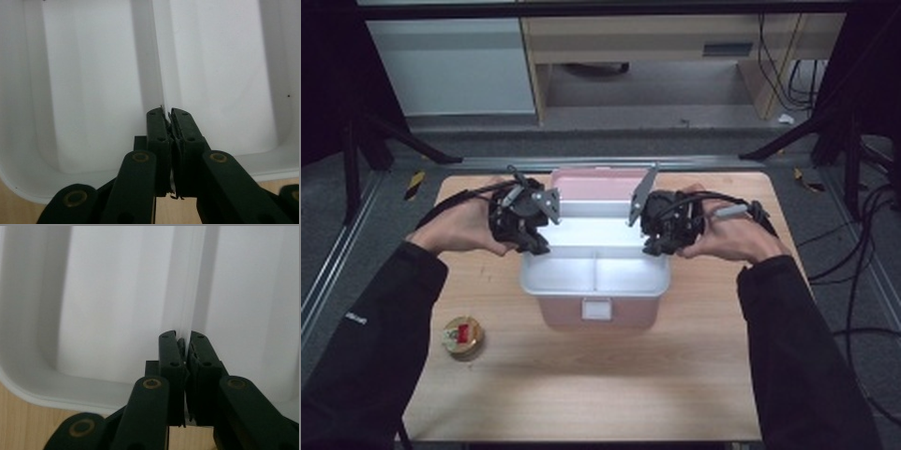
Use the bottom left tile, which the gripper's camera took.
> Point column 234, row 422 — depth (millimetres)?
60 mm from the camera.
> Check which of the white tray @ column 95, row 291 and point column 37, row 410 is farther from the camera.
The farther one is point column 37, row 410.
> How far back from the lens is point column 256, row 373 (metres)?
0.167 m or so.
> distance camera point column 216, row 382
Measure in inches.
It's roughly 3.1 in from the lens.
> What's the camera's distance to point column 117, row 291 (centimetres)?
Its depth is about 16.9 cm.
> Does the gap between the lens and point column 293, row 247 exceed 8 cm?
Yes.
